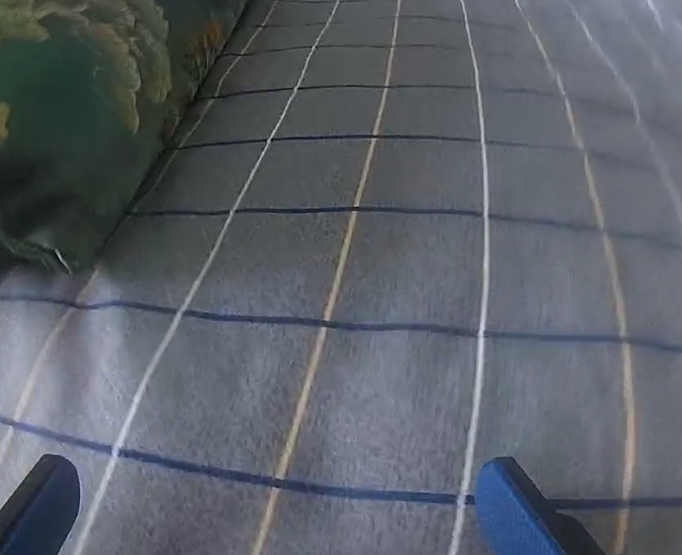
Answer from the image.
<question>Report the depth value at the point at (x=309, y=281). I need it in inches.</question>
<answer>Somewhere near 6.1 in.</answer>
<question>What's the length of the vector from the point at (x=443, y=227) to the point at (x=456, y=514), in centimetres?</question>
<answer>9.3 cm</answer>
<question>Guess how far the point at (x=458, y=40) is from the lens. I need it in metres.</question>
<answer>Close to 0.271 m.</answer>
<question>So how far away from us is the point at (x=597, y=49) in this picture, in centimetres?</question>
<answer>25.7 cm from the camera.</answer>
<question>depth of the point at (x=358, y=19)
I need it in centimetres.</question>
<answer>I'd say 29.8 cm.</answer>
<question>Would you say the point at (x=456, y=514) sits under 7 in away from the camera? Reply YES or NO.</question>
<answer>YES</answer>
